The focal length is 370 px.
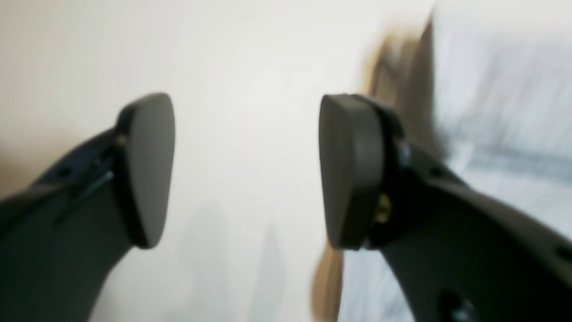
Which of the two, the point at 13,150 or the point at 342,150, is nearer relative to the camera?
the point at 342,150

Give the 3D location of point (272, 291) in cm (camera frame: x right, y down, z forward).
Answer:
(-1.0, 8.6, 25.2)

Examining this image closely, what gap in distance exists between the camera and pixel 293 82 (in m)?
0.264

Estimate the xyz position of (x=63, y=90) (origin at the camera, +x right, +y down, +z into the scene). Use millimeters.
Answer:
(-176, -55, 272)

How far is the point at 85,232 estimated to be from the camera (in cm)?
7.6

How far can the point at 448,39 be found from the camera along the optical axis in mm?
257

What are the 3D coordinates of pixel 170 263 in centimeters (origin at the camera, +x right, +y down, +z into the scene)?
(-8.1, 7.1, 25.6)

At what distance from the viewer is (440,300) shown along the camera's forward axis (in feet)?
0.260

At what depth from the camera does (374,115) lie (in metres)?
0.090

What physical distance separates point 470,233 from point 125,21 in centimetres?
29.0

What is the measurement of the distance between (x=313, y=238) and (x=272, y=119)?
8.7 centimetres

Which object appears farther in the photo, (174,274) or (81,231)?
(174,274)

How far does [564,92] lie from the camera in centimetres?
24.7

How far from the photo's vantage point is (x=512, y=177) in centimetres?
24.4

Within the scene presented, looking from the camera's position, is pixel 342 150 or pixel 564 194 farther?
pixel 564 194

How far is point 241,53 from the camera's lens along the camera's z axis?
268 mm

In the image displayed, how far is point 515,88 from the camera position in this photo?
0.250 metres

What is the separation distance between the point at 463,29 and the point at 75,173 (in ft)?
0.870

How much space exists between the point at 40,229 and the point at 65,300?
18 mm

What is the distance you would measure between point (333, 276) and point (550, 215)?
137 mm

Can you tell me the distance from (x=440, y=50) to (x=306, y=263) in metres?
0.171
